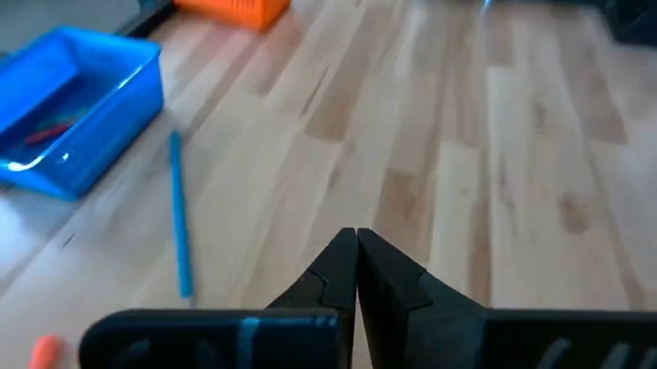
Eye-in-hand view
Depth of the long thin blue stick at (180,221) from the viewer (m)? 0.252 meters
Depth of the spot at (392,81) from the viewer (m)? 0.368 meters
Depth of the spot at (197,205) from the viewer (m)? 0.265 meters
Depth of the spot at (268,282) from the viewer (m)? 0.229 meters
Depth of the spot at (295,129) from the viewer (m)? 0.319 meters
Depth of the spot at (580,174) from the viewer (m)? 0.291 meters
